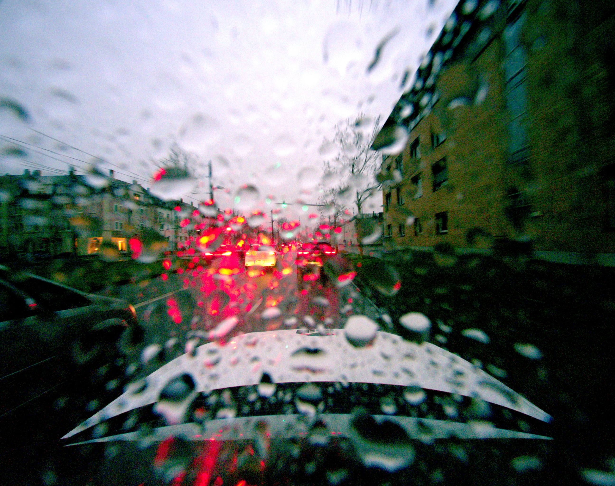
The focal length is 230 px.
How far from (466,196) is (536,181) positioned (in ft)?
14.4

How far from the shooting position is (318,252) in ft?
31.7

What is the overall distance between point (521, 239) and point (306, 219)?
32.9 ft

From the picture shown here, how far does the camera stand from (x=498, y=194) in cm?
1166

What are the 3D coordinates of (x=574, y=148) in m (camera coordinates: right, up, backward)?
(3.96, 1.39, -3.47)

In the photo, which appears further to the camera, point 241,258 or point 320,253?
point 241,258

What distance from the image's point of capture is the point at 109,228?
4625 centimetres

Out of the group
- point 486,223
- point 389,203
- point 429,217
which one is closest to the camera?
point 486,223

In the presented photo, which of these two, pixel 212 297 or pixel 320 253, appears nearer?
pixel 212 297

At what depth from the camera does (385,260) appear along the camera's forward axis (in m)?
13.5

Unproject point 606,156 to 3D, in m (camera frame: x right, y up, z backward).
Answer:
(9.44, 2.70, -7.38)

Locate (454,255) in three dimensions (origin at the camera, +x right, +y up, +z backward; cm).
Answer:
(922, -88, -1491)

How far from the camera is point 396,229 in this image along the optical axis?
25.9m

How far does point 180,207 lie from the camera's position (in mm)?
15215

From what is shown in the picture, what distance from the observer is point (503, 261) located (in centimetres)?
1062

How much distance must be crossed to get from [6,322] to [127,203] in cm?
6294

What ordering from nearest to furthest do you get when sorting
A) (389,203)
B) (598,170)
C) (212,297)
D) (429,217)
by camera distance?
(212,297) < (598,170) < (429,217) < (389,203)

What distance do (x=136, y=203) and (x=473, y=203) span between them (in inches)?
2479

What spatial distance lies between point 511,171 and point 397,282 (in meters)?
9.16

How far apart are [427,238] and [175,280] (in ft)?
59.1

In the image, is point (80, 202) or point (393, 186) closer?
point (393, 186)

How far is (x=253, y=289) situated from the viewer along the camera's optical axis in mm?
11817

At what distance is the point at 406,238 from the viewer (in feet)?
76.5
